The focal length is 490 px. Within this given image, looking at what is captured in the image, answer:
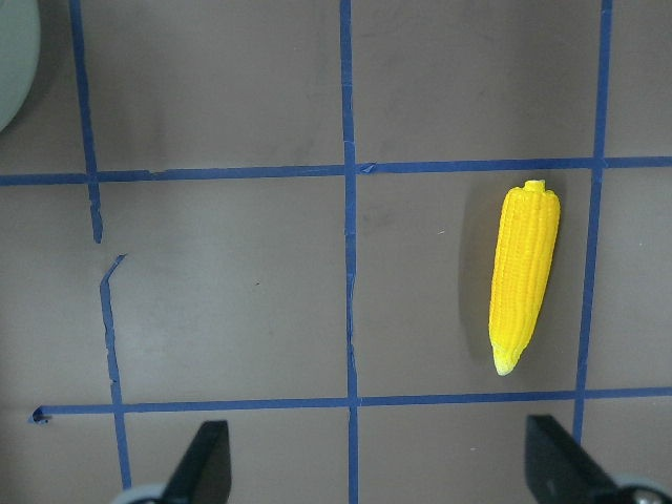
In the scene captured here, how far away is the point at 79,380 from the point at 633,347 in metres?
0.57

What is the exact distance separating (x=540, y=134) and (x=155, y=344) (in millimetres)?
430

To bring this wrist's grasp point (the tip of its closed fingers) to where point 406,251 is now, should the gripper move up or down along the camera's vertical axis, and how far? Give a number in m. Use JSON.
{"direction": "up", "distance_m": 0.060}

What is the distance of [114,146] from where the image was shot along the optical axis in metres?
0.46

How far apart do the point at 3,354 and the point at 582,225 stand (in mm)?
596

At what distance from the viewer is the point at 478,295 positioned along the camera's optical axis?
0.49 meters

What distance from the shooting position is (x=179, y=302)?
0.49 metres

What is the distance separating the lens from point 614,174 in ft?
1.54

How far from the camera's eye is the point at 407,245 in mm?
480

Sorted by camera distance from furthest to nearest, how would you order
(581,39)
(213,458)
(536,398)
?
(536,398) → (581,39) → (213,458)

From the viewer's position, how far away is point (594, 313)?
495mm

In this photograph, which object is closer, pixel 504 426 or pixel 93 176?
pixel 93 176

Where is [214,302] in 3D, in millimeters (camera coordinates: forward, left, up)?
(488, 123, -49)

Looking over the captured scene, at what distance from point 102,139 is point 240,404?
0.972 feet

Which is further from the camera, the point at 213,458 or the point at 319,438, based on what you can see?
the point at 319,438

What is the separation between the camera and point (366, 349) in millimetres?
500

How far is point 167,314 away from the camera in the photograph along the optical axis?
490 millimetres

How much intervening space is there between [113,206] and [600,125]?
1.541 ft

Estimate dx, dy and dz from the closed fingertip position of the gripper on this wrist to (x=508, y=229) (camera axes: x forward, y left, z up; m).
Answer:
(0.284, -0.144, 0.080)

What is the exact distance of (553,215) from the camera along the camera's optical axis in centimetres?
43.5

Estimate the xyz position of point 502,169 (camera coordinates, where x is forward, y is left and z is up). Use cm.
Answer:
(46.7, -15.8, 8.1)

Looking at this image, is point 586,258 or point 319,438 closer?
point 586,258

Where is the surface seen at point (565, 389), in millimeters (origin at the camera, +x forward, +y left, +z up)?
(511, -239, -142)

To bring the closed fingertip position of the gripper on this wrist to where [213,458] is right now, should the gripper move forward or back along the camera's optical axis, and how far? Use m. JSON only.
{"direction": "back", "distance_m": 0.033}

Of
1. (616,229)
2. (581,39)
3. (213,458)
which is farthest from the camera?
(616,229)

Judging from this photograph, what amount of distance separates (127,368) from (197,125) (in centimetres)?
25.6

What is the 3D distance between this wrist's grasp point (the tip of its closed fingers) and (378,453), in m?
0.40
